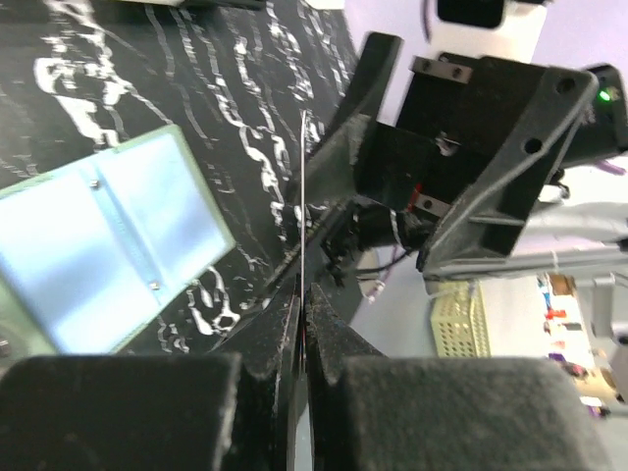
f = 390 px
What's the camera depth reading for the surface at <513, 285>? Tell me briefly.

Looks like 2982 mm.

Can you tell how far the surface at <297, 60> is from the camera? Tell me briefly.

The depth is 466 mm.

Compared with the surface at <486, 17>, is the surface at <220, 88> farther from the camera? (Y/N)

Y

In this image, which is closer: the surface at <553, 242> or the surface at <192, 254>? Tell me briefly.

Closer: the surface at <192, 254>

